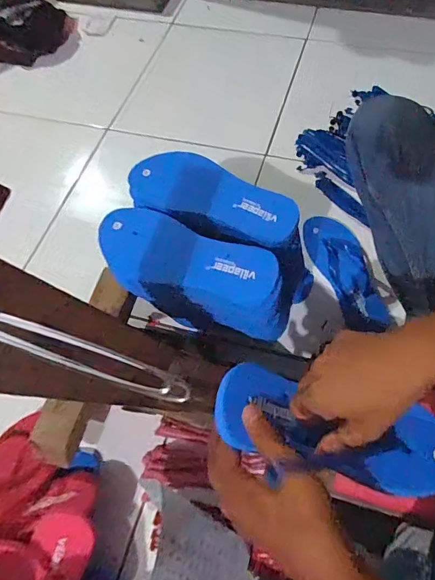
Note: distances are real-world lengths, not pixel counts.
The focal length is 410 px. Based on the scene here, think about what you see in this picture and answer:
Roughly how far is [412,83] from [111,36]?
0.824m

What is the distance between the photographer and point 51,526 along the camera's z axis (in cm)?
64.8

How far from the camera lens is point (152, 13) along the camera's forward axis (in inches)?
40.33

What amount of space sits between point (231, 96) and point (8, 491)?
1036mm

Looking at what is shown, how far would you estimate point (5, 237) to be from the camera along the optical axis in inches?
42.14

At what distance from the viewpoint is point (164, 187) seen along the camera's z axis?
1.830 ft

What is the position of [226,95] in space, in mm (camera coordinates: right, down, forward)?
(33, -619, 1173)

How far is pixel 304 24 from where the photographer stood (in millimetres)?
921

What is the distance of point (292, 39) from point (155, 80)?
0.423m

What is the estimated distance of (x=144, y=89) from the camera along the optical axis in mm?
1166

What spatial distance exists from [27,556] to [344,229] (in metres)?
0.612

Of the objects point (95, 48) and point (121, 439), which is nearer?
point (121, 439)

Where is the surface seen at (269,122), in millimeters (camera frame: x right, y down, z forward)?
(170, -551, 1205)

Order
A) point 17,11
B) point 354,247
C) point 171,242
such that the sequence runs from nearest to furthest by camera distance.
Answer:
point 171,242 → point 354,247 → point 17,11

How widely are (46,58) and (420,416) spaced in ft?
3.877

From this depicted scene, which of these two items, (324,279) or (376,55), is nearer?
(324,279)

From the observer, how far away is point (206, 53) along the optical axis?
3.521 feet

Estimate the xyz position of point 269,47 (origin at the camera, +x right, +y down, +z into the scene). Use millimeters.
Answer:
(146, -696, 1016)

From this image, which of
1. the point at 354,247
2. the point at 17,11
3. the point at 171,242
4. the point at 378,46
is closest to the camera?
the point at 171,242

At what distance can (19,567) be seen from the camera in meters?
0.607

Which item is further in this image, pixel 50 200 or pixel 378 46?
pixel 50 200

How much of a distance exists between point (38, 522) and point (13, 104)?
39.39 inches

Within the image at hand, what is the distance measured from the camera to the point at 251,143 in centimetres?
124.5
